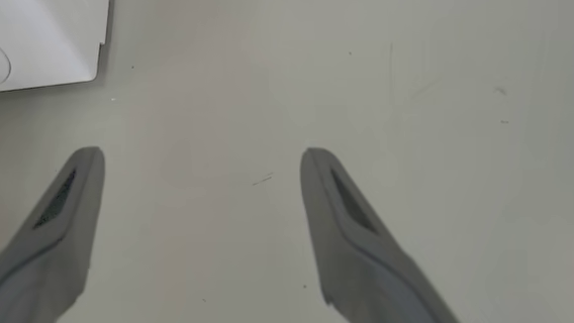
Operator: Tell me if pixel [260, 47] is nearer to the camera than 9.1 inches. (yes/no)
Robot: no
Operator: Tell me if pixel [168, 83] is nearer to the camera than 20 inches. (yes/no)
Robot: yes
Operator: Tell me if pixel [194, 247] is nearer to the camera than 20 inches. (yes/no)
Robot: yes
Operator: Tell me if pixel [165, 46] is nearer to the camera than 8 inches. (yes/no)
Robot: no
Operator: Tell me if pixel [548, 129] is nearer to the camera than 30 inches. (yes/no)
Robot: yes
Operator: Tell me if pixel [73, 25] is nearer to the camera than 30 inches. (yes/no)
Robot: yes
